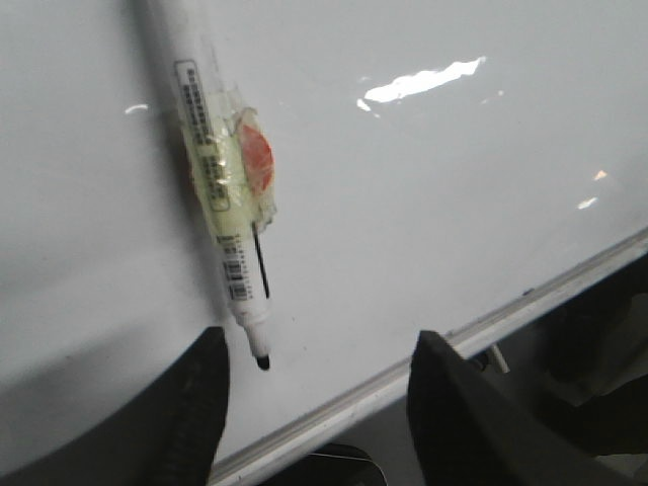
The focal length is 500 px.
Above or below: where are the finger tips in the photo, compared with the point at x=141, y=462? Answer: above
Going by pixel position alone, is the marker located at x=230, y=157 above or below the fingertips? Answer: above
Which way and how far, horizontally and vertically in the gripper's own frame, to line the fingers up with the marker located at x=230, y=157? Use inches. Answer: 1.1 in left, then 1.5 in up
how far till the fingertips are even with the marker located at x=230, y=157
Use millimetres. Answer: ~53 mm
